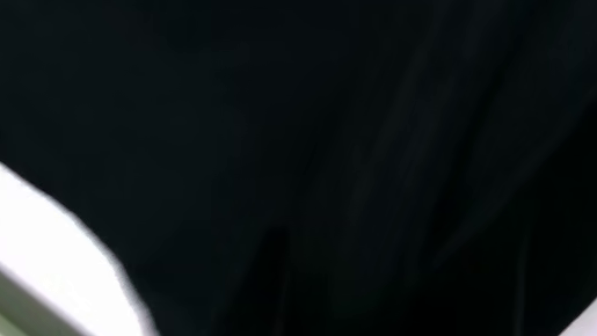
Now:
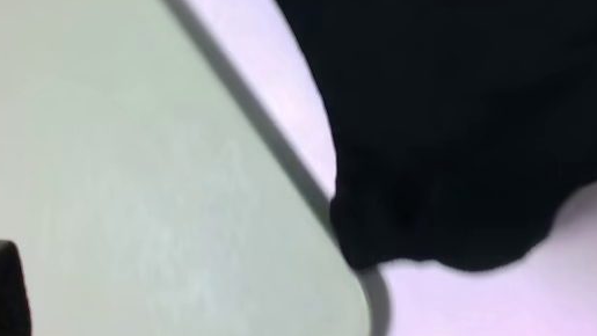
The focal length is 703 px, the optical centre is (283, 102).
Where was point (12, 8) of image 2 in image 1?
out of view
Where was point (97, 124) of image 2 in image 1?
out of view
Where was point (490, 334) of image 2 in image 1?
out of view
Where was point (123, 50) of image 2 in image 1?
out of view
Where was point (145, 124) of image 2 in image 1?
out of view
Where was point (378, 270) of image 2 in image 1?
out of view
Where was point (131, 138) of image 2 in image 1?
out of view
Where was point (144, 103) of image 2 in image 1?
out of view
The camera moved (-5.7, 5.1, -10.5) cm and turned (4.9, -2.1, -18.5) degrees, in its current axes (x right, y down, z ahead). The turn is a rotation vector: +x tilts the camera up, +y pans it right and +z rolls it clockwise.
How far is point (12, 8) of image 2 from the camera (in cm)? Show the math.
Match in image 1: out of view, so can't triangulate
Depth ≈ 37.3 cm
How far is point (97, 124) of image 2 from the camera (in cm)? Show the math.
Match in image 1: out of view, so can't triangulate
Depth ≈ 35.5 cm
